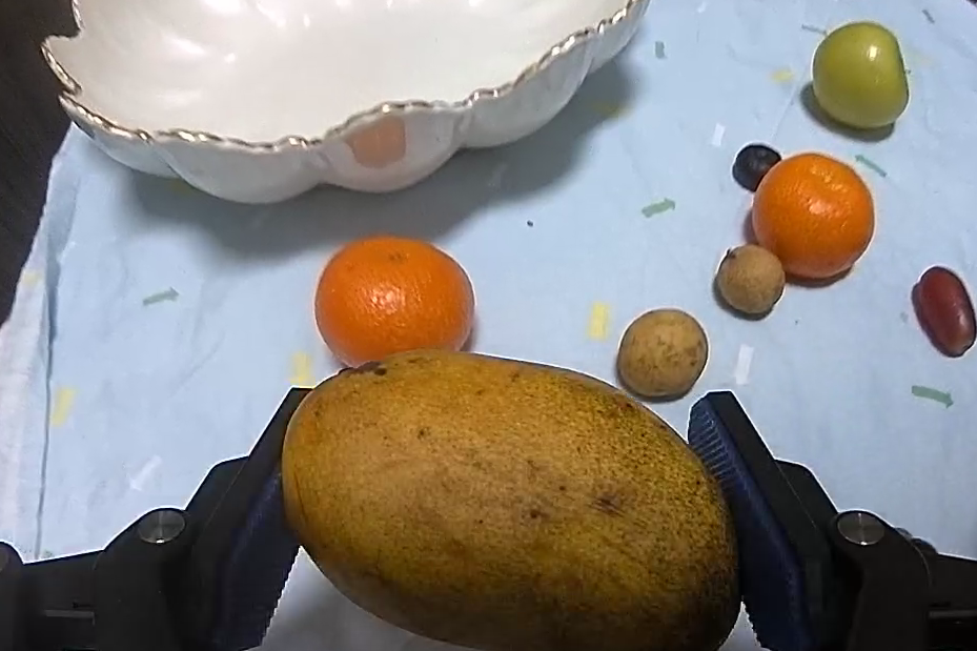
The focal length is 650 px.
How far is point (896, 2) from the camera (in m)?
0.34
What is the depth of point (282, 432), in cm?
9.7
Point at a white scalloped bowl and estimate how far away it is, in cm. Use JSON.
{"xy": [350, 28], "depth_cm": 32.8}
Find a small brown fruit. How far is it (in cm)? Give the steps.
Position in the image: (748, 280)
Endpoints: (735, 311), (765, 249)
Apparent size = √((765 - 735)² + (311 - 249)²) = 69 px
True size ≈ 2.2 cm
Distance from the camera = focal length · true size / apparent size = 650 · 2.2 / 69 = 20.7 cm
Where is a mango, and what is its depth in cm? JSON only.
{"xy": [473, 499], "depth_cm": 8.1}
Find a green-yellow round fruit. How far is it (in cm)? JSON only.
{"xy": [859, 76], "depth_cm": 23.9}
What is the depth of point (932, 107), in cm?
27.0
